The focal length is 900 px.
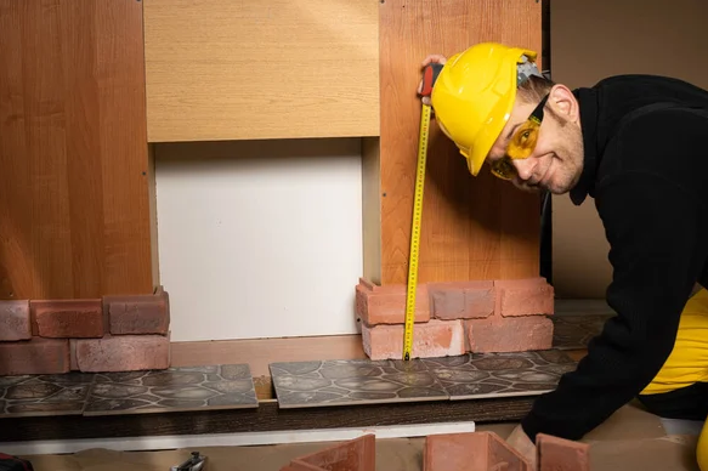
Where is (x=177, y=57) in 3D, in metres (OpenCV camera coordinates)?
(-0.54, -0.54, 2.76)

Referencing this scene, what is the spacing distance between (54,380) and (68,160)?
672 millimetres

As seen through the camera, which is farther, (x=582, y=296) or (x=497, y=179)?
(x=582, y=296)

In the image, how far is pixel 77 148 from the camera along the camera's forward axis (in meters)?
2.78

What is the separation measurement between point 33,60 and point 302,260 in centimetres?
117

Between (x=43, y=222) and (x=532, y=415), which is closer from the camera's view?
(x=532, y=415)

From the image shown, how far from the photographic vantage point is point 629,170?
191 cm

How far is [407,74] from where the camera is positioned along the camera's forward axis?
2.87 m

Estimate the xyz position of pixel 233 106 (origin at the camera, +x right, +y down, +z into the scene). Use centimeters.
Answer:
(-37, -40, 280)

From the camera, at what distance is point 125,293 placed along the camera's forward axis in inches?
112

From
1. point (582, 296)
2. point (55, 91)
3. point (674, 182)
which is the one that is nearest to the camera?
point (674, 182)

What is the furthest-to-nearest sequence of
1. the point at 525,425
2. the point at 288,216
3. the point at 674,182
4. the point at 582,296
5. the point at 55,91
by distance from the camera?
the point at 582,296, the point at 288,216, the point at 55,91, the point at 525,425, the point at 674,182

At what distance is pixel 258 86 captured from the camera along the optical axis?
110 inches

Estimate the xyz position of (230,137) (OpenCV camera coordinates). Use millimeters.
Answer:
(-385, -304, 2807)

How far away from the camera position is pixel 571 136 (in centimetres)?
211

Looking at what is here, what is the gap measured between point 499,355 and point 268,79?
3.83 feet

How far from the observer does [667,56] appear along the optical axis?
154 inches

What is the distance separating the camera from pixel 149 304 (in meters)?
2.82

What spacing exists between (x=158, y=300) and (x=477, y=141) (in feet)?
3.92

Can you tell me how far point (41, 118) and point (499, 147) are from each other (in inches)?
56.5

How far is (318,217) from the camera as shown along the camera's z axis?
3317 mm

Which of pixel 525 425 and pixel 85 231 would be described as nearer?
pixel 525 425

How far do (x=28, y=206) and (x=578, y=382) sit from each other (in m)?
1.73
